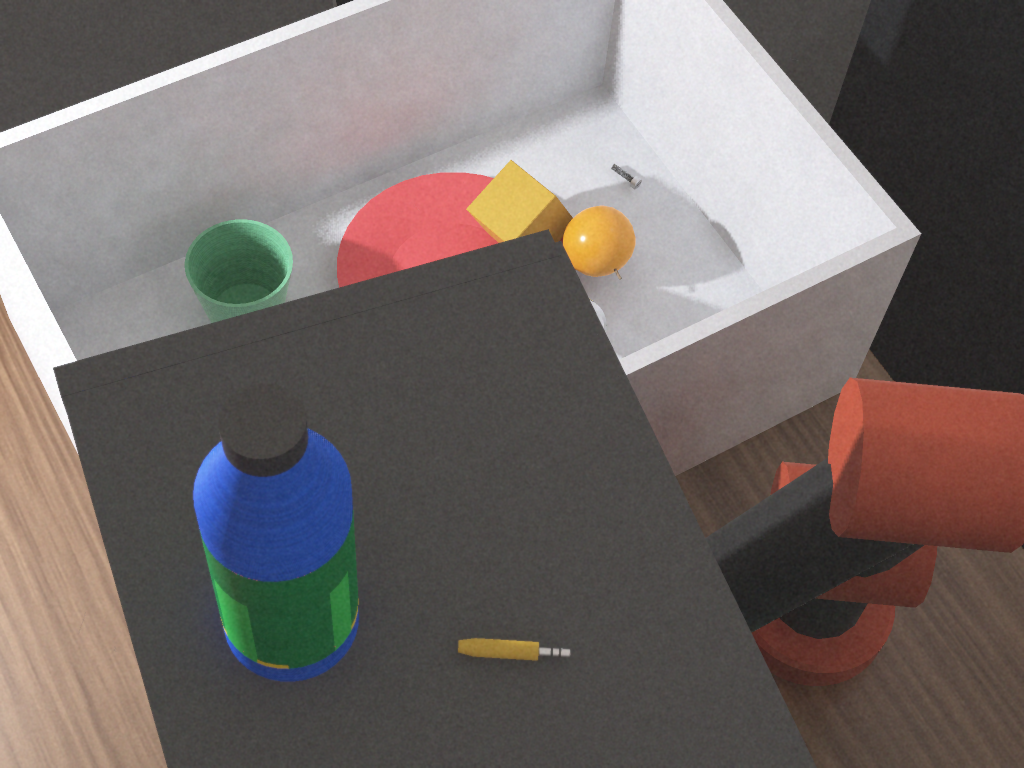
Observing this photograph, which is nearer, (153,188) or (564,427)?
(564,427)

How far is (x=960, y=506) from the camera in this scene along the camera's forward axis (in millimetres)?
931

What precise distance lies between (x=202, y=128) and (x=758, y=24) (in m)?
1.34

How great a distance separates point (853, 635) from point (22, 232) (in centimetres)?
71.9

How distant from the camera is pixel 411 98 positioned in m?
1.42

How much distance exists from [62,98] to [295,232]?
0.99m

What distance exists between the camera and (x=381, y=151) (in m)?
1.46

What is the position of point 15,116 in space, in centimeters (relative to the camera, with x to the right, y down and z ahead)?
(-69.1, -37.2, 228.2)

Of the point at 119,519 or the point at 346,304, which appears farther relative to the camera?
the point at 346,304

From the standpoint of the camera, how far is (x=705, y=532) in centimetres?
132.5

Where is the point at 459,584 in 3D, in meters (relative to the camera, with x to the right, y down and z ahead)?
(-0.023, 0.088, 0.720)

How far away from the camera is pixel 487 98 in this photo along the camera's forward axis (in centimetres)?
148.3

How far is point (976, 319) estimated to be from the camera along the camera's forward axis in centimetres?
188.1

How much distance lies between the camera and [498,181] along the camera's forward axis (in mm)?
1404

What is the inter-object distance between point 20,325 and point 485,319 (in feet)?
2.06

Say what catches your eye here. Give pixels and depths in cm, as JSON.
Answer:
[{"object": "block", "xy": [518, 206], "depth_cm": 139.0}, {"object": "cup", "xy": [238, 268], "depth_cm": 140.1}]

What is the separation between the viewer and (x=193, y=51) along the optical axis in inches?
93.01

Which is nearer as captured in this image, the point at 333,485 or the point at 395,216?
the point at 333,485
